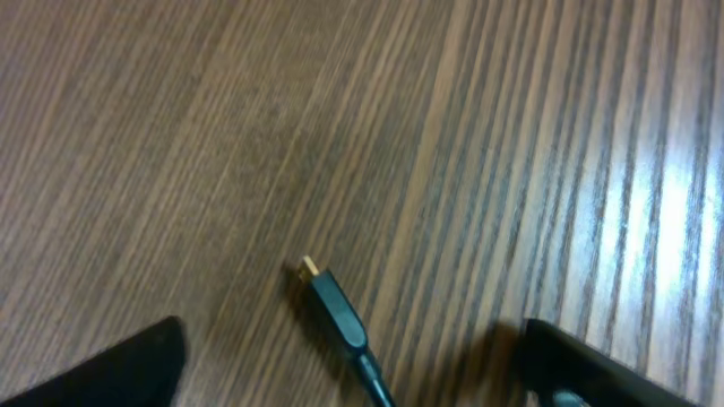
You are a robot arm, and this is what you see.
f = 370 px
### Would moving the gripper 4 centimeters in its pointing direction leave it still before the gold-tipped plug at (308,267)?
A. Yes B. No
B.

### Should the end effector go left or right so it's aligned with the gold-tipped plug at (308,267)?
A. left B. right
A.

